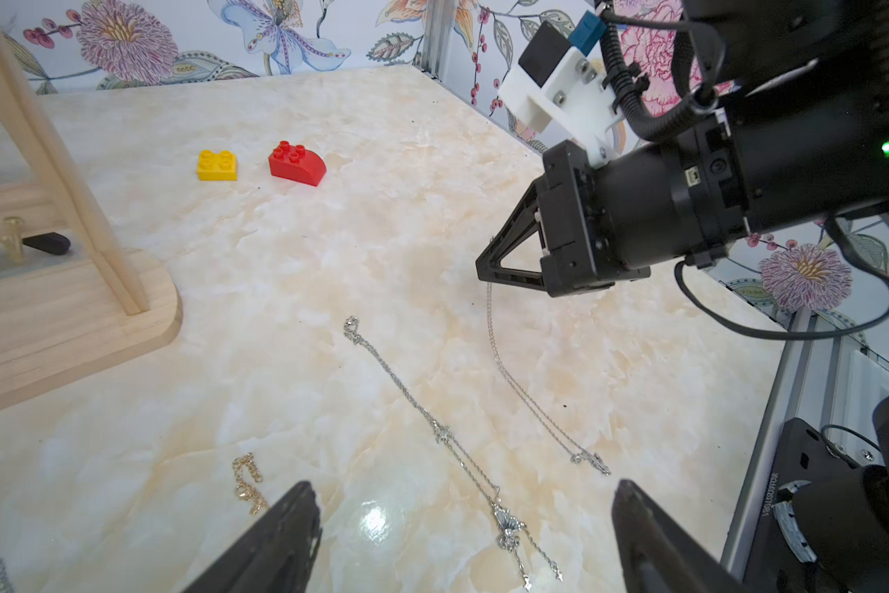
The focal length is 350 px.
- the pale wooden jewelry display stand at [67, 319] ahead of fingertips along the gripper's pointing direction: 13.1 cm
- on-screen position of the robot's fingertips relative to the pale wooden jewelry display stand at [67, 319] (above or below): below
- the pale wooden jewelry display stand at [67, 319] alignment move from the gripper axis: 25.3 cm left / 2.0 cm down
